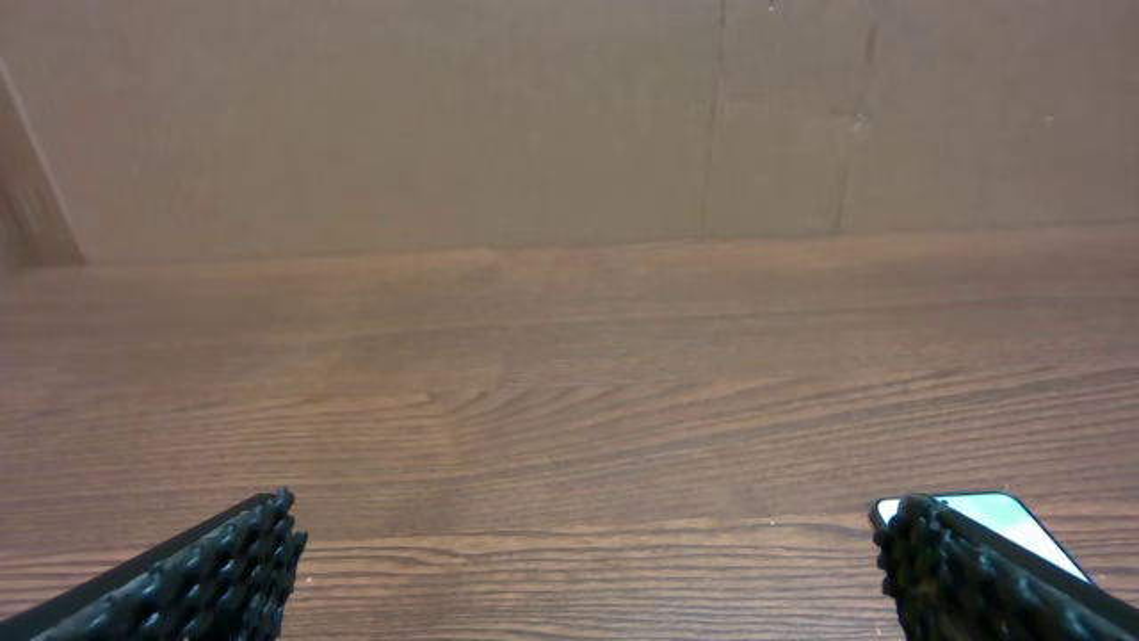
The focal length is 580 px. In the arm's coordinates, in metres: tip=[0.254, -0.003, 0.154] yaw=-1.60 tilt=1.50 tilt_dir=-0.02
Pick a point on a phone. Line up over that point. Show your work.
Phone: at (993, 508)
Where the gripper would land: below the image
Error right in the image ≈ 0.214 m
Error up in the image ≈ 0.141 m
Image right, in the arm's axes = (cos(yaw), sin(yaw)) = (cos(-1.60), sin(-1.60)) = (-0.029, -1.000)
Image up, in the arm's axes = (-sin(yaw), cos(yaw)) = (1.000, -0.029)
Move = error right * image right + error up * image up = 0.214 * (-0.029, -1.000) + 0.141 * (1.000, -0.029) = (0.135, -0.218) m
New position = tip + move = (0.254, -0.003) + (0.135, -0.218) = (0.389, -0.221) m
Distance to move = sqrt(0.135^2 + (-0.218)^2) = 0.256 m
Lined up to begin with (within 0.02 m)? 0.256 >= 0.02, so no
